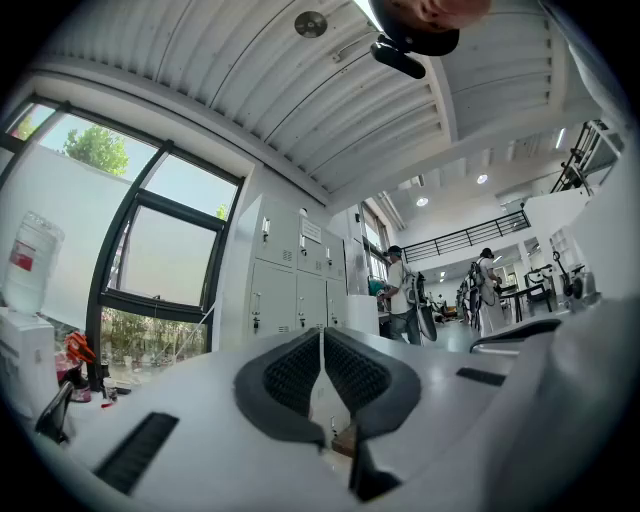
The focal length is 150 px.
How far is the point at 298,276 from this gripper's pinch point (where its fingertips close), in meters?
0.85

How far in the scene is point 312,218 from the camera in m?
1.96

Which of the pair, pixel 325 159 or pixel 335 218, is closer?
pixel 325 159

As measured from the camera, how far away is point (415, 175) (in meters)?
1.57

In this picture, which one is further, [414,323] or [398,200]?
[398,200]

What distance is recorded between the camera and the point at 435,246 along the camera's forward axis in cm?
535.5

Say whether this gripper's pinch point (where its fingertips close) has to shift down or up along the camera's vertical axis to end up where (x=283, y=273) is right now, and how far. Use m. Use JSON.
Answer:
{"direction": "down", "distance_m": 0.056}

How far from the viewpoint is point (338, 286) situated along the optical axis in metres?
1.25

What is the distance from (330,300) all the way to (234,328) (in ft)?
2.25

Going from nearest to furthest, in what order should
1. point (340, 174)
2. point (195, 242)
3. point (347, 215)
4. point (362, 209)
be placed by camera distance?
point (195, 242), point (340, 174), point (347, 215), point (362, 209)

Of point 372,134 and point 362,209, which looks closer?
point 372,134

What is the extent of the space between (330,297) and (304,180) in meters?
1.52

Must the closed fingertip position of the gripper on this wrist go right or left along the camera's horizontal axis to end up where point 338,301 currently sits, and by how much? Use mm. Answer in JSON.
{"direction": "right", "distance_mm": 141}

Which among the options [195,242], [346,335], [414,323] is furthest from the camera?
[414,323]

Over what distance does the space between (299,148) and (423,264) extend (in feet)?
20.78

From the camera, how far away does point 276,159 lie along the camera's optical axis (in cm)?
153.6

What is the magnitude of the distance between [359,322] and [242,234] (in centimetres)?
117.6

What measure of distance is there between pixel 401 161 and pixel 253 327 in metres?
2.16

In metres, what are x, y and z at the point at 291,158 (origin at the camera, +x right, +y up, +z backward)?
(-0.357, 1.207, -1.688)

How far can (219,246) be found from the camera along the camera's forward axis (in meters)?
1.21

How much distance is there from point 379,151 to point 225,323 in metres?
2.27

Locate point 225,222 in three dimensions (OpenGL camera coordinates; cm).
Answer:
(-90.9, 31.1, -129.9)

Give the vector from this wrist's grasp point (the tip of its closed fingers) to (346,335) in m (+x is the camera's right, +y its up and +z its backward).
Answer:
(0.010, -0.002, 0.014)

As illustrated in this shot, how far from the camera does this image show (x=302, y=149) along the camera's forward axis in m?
1.58

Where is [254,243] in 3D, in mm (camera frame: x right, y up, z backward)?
(-350, 60, -768)

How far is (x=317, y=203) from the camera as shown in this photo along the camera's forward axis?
2.15 m

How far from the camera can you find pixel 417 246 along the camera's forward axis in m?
5.86
